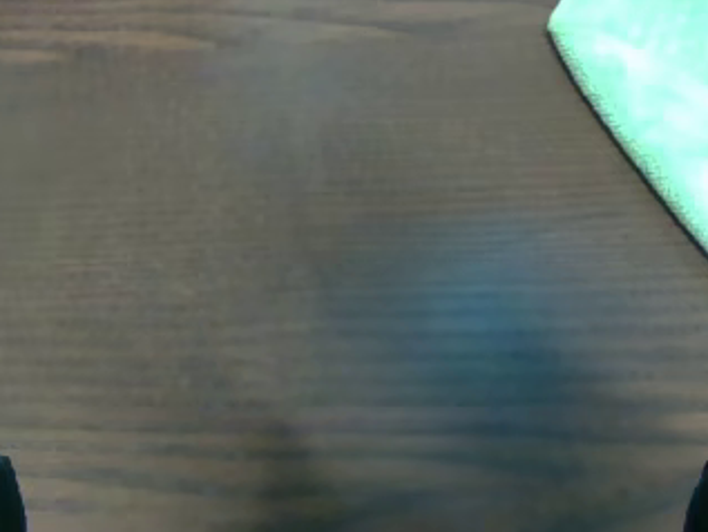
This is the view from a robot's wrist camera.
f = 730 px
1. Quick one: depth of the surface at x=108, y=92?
~28.0 centimeters
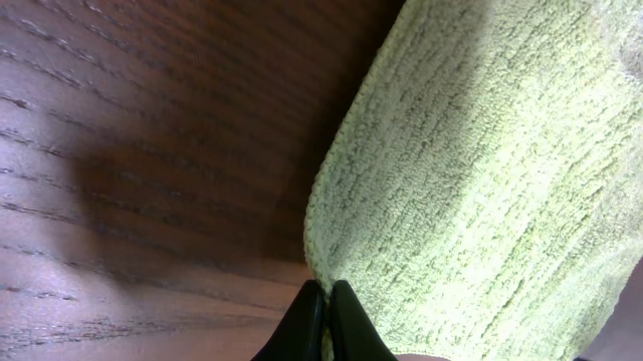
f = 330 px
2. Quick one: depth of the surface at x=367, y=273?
~11.4 centimeters
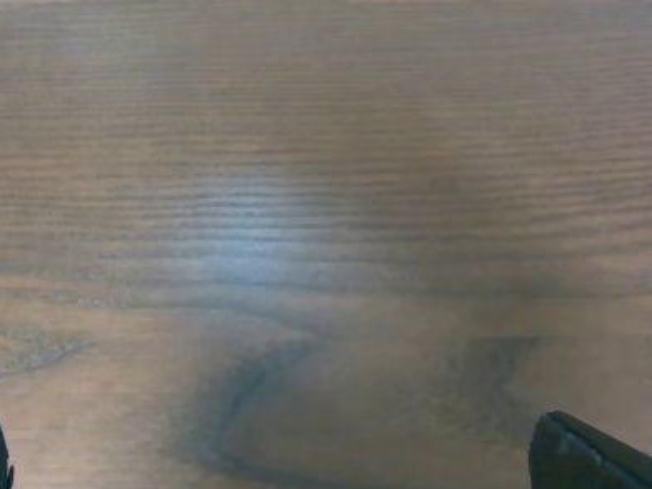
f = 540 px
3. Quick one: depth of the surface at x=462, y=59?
~26.7 centimeters
